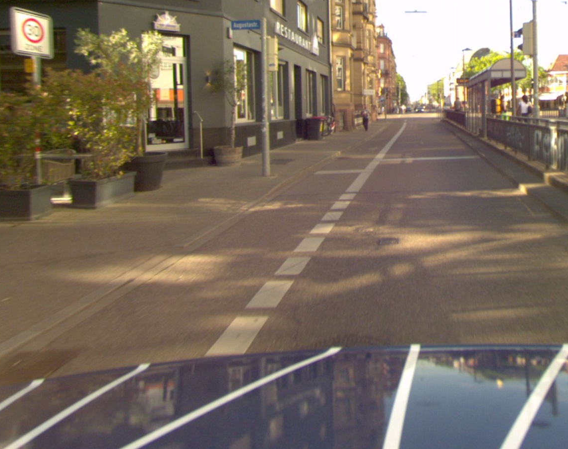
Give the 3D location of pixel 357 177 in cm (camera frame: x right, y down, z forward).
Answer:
(180, -109, 1111)

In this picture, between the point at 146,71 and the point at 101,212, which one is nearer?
the point at 101,212

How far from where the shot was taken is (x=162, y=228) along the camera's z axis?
7466 mm

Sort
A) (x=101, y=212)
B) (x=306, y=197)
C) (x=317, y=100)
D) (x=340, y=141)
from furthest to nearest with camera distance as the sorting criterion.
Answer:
(x=317, y=100) > (x=340, y=141) > (x=306, y=197) > (x=101, y=212)

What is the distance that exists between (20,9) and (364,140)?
14.2 metres

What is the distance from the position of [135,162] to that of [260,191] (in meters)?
2.28

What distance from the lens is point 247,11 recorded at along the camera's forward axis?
538 inches

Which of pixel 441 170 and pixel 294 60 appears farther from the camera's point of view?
pixel 294 60

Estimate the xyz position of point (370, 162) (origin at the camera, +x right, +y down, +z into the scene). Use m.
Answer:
(2.63, -1.80, 13.75)

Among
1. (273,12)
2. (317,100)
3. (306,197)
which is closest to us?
(306,197)

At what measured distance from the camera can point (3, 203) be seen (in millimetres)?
7619

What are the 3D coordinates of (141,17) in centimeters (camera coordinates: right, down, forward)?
(-329, -488, 1126)

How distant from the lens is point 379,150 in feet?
56.6

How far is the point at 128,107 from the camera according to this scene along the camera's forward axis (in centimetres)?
777

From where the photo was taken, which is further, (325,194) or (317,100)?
(317,100)

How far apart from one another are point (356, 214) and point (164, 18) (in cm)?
796

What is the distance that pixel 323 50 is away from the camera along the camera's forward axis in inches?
962

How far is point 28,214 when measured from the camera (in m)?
7.65

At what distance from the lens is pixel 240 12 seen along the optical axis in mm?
13264

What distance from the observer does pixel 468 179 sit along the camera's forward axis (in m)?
9.25

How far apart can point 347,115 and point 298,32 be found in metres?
9.60

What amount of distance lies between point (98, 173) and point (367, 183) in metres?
5.08

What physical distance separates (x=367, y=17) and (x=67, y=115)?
110 feet
